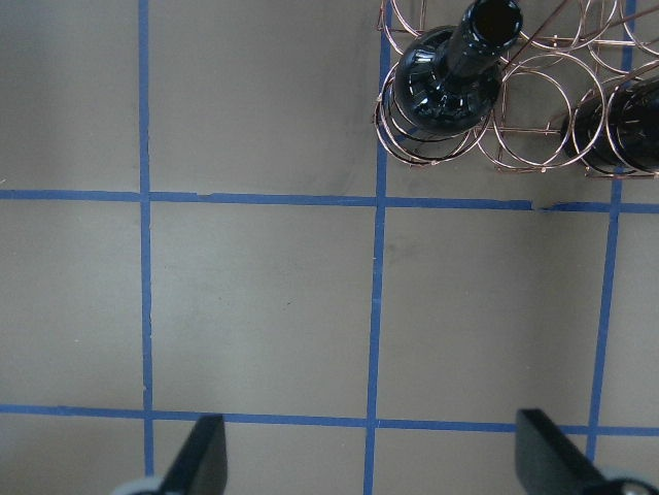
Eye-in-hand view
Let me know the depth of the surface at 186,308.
~511 mm

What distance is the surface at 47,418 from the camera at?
~531 mm

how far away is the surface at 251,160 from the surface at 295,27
~138 mm

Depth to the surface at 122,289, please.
~510 mm

